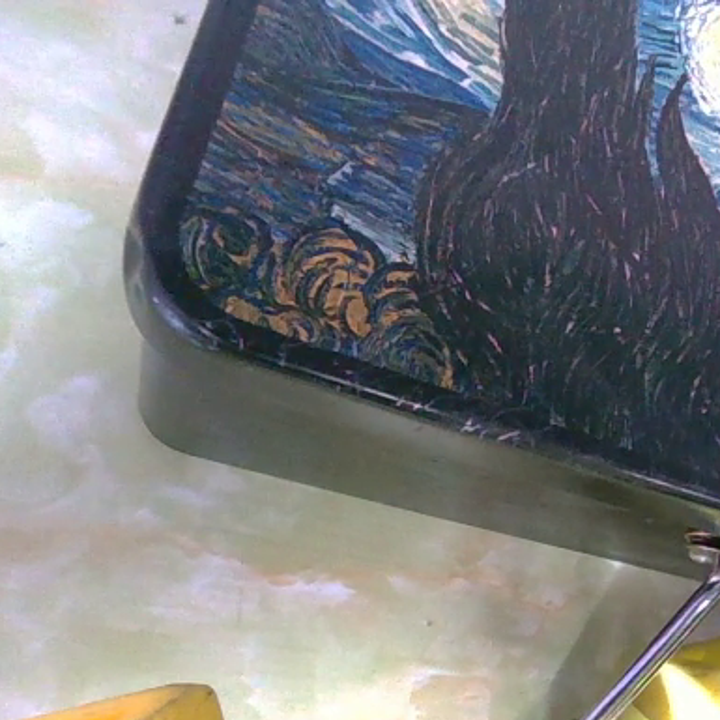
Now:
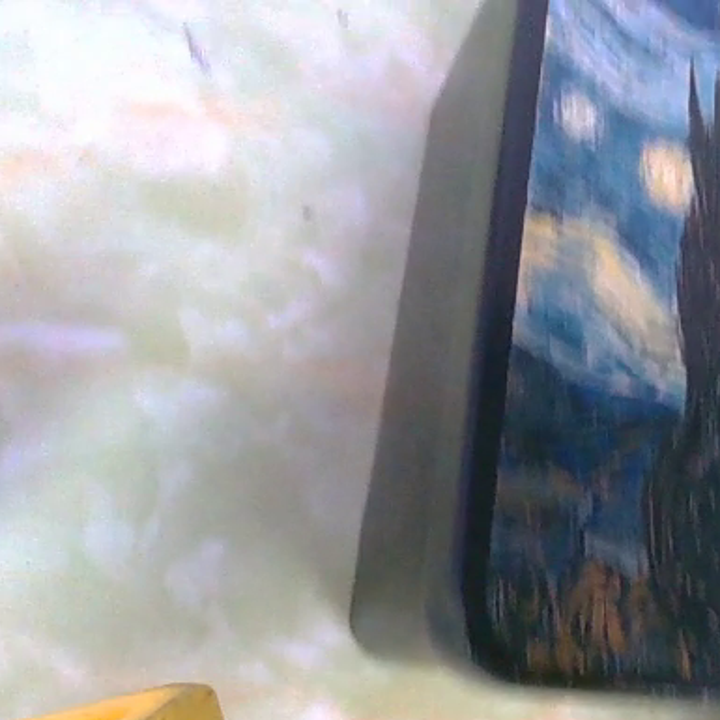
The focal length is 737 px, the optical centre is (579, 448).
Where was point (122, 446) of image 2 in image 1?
out of view
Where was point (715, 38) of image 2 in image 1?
out of view
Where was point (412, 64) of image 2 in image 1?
out of view
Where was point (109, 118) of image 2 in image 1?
out of view
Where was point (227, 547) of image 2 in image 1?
[102, 384]
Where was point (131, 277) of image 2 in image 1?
out of view
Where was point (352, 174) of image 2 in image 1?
out of view
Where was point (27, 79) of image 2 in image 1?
out of view
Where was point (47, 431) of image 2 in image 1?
out of view
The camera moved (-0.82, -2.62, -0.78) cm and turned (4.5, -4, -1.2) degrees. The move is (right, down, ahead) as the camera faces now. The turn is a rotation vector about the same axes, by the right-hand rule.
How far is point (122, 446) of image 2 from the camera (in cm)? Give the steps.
In image 1: out of view, so can't triangulate
Depth: about 16.5 cm
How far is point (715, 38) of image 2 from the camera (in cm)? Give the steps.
In image 1: out of view, so can't triangulate
Depth: about 16.2 cm
